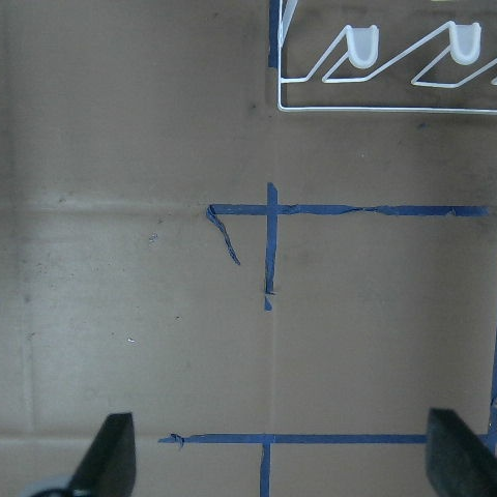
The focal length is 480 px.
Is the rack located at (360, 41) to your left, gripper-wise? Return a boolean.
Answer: false
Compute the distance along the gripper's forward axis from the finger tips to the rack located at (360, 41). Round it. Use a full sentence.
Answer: Along the gripper's pointing direction, the rack located at (360, 41) lies ahead of the fingertips by 16 centimeters.
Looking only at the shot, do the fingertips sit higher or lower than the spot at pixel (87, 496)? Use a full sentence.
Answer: In the shot, the fingertips appear higher than the spot at pixel (87, 496).
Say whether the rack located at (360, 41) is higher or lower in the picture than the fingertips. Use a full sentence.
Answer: The rack located at (360, 41) is higher in the picture.
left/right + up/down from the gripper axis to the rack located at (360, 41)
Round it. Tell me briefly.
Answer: Move 6 centimeters to the right and 18 centimeters up.
